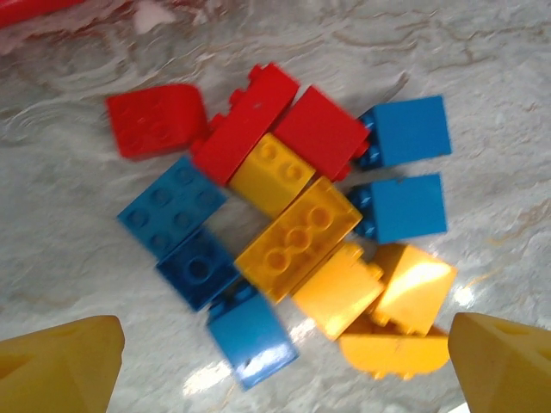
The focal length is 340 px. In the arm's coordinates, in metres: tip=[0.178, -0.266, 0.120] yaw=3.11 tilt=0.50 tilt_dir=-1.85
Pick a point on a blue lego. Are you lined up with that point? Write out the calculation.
Blue lego: at (182, 198)
Going straight down, the gripper lands at: (263, 281)
Offset right in the picture: about -0.041 m
Offset up in the picture: about 0.044 m
Picture right, in the arm's axes = (cos(yaw), sin(yaw)) = (cos(3.11), sin(3.11)) = (-1.000, 0.032)
Picture up, in the arm's axes = (-sin(yaw), cos(yaw)) = (-0.032, -1.000)
Move = offset right * picture right + offset up * picture up = -0.041 * (-1.000, 0.032) + 0.044 * (-0.032, -1.000) = (0.040, -0.045) m
Goal = tip + move = (0.178, -0.266) + (0.040, -0.045) = (0.218, -0.311) m
Distance to move = sqrt(0.040^2 + (-0.045)^2) = 0.060 m
Lined up (within 0.02 m)? 0.060 >= 0.02, so no
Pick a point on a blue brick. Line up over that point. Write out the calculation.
Blue brick: at (247, 331)
Going straight down, the gripper lands at: (263, 281)
Offset right in the picture: about -0.008 m
Offset up in the picture: about -0.022 m
Picture right, in the arm's axes = (cos(yaw), sin(yaw)) = (cos(3.11), sin(3.11)) = (-1.000, 0.032)
Picture up, in the arm's axes = (-sin(yaw), cos(yaw)) = (-0.032, -1.000)
Move = offset right * picture right + offset up * picture up = -0.008 * (-1.000, 0.032) + (-0.022) * (-0.032, -1.000) = (0.009, 0.022) m
Goal = tip + move = (0.178, -0.266) + (0.009, 0.022) = (0.187, -0.244) m
Distance to move = sqrt(0.009^2 + 0.022^2) = 0.024 m
Already lined up (within 0.02 m)? 0.024 >= 0.02, so no
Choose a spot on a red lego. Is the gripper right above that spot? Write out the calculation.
Red lego: at (322, 133)
Going straight down, the gripper lands at: (263, 281)
Offset right in the picture: about 0.029 m
Offset up in the picture: about 0.075 m
Picture right, in the arm's axes = (cos(yaw), sin(yaw)) = (cos(3.11), sin(3.11)) = (-1.000, 0.032)
Picture up, in the arm's axes = (-sin(yaw), cos(yaw)) = (-0.032, -1.000)
Move = offset right * picture right + offset up * picture up = 0.029 * (-1.000, 0.032) + 0.075 * (-0.032, -1.000) = (-0.031, -0.074) m
Goal = tip + move = (0.178, -0.266) + (-0.031, -0.074) = (0.147, -0.340) m
Distance to move = sqrt((-0.031)^2 + (-0.074)^2) = 0.080 m
Lined up (within 0.02 m)? 0.080 >= 0.02, so no
